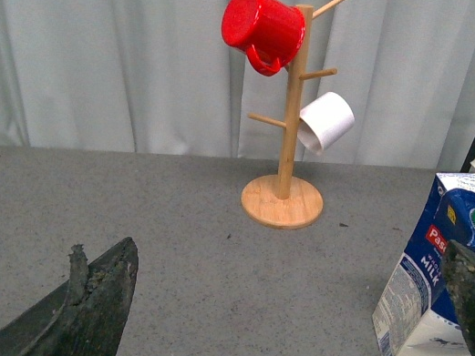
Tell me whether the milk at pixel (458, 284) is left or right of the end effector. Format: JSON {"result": "right"}
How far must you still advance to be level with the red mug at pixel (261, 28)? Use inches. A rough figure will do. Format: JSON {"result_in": 13}
